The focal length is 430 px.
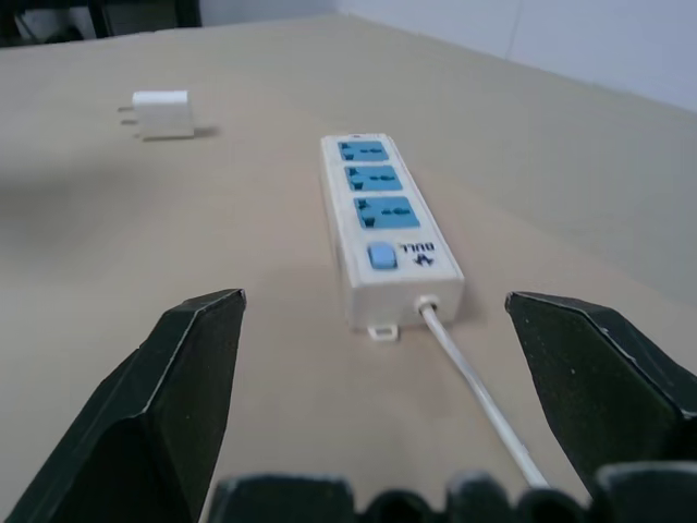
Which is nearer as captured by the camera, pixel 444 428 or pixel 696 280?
pixel 444 428

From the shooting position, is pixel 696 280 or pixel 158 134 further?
pixel 158 134

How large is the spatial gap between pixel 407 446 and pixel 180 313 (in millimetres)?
125

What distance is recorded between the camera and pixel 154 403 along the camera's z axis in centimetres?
5.9

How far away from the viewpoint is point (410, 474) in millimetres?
159

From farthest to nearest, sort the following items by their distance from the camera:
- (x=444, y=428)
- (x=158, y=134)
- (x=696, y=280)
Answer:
(x=158, y=134) > (x=696, y=280) > (x=444, y=428)

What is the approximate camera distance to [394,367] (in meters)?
0.198

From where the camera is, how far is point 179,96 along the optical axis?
36.3cm

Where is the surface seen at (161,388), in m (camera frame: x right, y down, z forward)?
(-0.026, 0.018, 0.061)

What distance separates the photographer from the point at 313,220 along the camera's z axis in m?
0.290

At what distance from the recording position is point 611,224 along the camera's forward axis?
30.3 cm

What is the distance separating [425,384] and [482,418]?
28mm

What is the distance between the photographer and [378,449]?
0.166 meters

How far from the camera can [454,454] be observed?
166 mm

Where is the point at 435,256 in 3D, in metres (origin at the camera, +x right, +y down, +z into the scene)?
(0.045, -0.002, 0.208)

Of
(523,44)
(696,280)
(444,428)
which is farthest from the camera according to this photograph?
(523,44)

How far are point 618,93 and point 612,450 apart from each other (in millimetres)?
627

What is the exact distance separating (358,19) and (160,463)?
96.2 centimetres

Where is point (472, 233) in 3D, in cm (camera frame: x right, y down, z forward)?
(8.5, -1.8, 28.3)

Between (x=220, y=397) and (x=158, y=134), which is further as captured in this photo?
(x=158, y=134)

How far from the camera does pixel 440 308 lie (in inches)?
8.26

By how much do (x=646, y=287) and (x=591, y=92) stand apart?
42.8 centimetres
